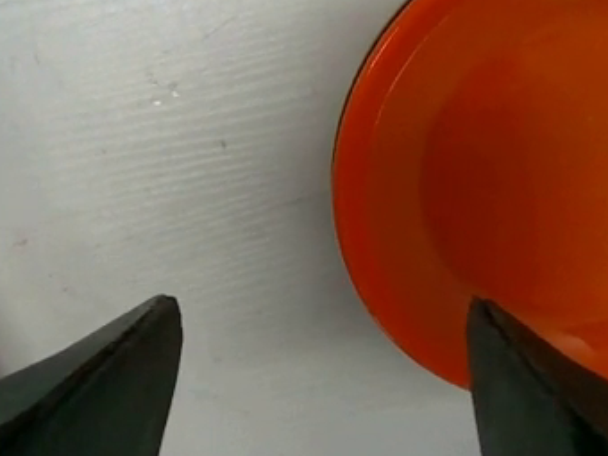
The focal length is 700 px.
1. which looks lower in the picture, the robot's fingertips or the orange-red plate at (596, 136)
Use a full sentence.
The robot's fingertips are lower in the picture.
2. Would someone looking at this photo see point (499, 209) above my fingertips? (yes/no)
Yes.
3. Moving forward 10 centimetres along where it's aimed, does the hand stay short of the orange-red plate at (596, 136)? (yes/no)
no
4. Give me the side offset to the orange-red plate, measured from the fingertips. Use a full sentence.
Centering the tool tip on the orange-red plate calls for a sideways translation of 8.2 centimetres to the right.
